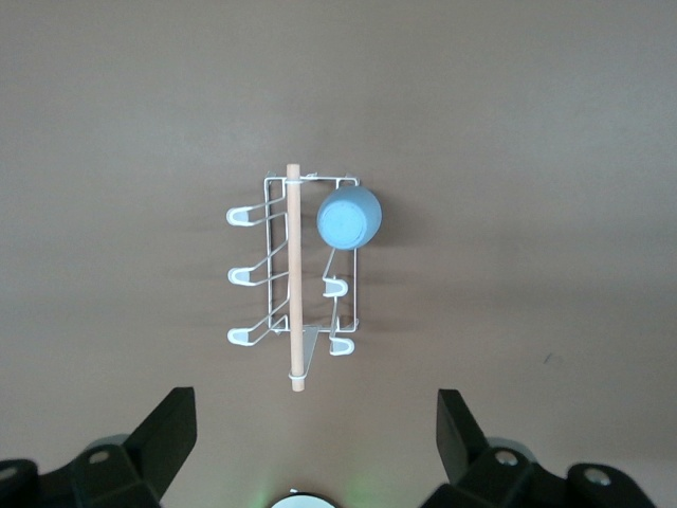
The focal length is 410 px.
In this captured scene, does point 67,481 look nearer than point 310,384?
Yes

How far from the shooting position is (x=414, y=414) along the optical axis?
2.130 ft

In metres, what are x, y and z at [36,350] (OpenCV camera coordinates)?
(-0.494, 0.149, 0.657)

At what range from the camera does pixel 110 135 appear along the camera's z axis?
1.923ft

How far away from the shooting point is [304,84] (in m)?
0.560

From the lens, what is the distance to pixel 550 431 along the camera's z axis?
2.112 feet

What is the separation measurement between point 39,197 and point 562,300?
2.601 feet

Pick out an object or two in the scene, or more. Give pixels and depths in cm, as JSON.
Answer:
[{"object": "cup holder", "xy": [240, 275], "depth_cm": 46.2}]

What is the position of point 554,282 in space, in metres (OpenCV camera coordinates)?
(0.312, 0.034, 0.598)

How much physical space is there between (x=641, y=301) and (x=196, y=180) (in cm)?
67.5

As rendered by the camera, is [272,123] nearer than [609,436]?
Yes

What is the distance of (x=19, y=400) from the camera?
676 millimetres

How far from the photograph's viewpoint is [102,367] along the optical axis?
0.659 m

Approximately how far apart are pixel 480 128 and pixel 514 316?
0.279m

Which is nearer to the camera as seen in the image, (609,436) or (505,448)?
(505,448)

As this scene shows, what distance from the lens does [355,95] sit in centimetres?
56.0

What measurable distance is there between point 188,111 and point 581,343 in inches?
26.31

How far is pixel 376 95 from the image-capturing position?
0.559 metres
